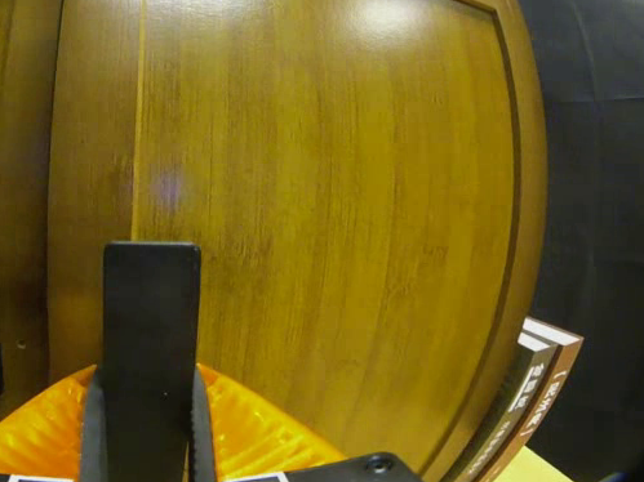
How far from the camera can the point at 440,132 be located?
8.48 inches

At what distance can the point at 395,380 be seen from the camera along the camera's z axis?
0.790 ft

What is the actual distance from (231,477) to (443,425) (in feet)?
0.809

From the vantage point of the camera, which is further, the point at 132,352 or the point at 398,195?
the point at 398,195

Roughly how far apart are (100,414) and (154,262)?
0.191ft

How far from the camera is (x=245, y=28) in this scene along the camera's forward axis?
0.165 meters

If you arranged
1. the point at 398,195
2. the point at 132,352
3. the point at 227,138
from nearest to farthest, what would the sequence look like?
the point at 132,352
the point at 227,138
the point at 398,195

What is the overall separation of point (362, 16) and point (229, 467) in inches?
8.60

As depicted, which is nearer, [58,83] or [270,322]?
[58,83]

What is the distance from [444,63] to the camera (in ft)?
0.698

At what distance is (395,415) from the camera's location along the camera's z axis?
251 mm

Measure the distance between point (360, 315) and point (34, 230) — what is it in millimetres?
172

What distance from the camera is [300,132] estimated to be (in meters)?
0.185

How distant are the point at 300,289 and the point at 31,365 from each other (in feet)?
0.480

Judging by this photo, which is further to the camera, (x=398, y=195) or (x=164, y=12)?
(x=398, y=195)

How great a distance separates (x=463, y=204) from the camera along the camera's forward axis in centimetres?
23.0

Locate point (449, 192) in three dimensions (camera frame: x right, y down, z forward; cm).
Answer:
(7.3, -2.6, 22.4)

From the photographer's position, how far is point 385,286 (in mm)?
219

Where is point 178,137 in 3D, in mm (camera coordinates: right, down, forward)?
(-59, -50, 162)

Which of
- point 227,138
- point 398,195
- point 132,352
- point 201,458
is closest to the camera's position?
point 201,458

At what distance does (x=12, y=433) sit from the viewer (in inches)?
2.97

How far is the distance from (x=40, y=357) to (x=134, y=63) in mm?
173

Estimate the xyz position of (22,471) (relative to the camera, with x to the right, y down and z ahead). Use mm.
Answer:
(-57, 64, 63)
